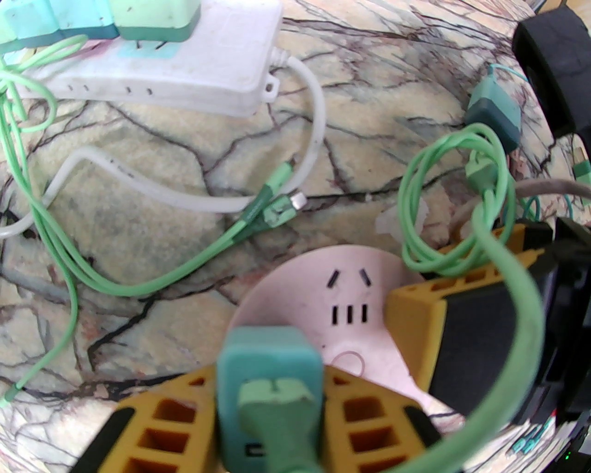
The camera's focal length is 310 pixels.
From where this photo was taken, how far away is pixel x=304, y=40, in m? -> 0.171 m
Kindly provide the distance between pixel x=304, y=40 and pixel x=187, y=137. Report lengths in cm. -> 10.0 cm
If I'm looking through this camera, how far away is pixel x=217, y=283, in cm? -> 14.0 cm
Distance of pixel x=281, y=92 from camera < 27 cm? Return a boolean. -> true
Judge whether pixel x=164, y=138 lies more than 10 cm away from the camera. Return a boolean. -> true
